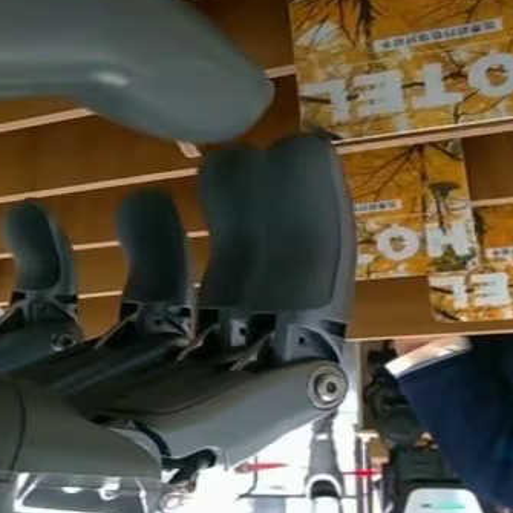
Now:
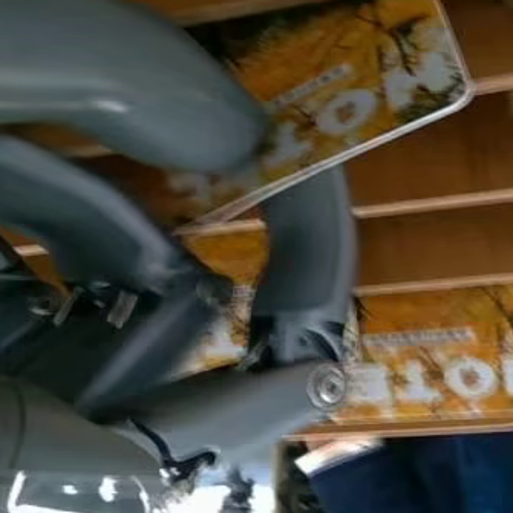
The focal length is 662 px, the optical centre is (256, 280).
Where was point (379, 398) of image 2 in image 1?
[500, 301]
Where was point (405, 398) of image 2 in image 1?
out of view
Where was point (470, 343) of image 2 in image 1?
out of view
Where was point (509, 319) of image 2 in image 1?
out of view
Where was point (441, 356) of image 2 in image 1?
out of view
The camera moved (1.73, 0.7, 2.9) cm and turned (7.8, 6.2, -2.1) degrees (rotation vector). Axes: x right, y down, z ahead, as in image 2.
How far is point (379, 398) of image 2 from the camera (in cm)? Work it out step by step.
In image 1: (500, 301)
Lens distortion: small
Without the rotation = (500, 301) rotated by (-7.8, -6.2, 2.1) degrees = (422, 398)
Disparity in x = 422 - 379 = 43 px
Pixels from centre = 422 - 256 = 166 px
Depth = (focal length * move right - pixels from centre * move ahead) / disparity = (662 * 1.73 - 166 * 2.9) / 43 = (1145.26 - 481.4) / 43 = 663.86 / 43 = 15.4 cm
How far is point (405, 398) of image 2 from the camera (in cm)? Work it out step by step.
In image 1: out of view, so can't triangulate
Depth ~ 16.5 cm
